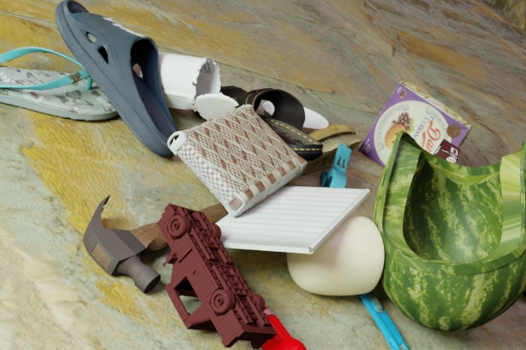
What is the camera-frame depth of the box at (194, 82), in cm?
109.4
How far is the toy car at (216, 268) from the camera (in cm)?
79.8
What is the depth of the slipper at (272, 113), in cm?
114.6
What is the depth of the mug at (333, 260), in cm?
95.1
